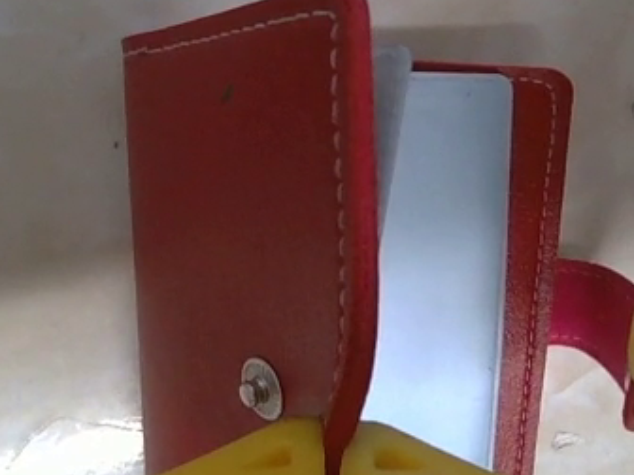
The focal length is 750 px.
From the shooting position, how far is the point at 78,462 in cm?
15.3

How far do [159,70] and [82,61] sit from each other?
0.022 metres

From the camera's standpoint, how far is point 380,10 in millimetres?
149

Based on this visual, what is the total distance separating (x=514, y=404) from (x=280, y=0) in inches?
4.24

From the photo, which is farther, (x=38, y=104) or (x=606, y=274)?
(x=606, y=274)

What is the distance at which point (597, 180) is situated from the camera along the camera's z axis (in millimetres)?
170

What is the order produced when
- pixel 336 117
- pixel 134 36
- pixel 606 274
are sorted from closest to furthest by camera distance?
pixel 336 117 < pixel 134 36 < pixel 606 274

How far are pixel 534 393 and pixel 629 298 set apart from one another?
3.1 cm

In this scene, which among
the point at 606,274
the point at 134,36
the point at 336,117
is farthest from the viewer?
the point at 606,274

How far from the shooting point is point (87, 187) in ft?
0.467

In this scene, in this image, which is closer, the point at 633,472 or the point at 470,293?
the point at 470,293

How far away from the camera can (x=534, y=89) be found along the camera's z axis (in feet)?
0.503

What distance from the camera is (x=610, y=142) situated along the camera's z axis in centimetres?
16.9

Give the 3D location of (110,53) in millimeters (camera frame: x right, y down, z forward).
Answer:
(-39, -35, 138)

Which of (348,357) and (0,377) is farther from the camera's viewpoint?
(0,377)

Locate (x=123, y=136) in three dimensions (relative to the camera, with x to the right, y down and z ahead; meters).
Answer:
(-0.037, -0.019, 0.142)

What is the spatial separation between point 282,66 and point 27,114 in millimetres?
67

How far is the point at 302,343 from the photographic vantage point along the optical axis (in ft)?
0.308

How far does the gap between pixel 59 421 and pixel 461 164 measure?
3.71 inches

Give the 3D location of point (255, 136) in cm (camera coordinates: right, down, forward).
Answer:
(-0.8, -1.4, 9.9)

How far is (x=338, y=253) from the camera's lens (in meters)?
0.086

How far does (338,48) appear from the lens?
8.2 cm

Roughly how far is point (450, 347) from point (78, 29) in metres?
0.094
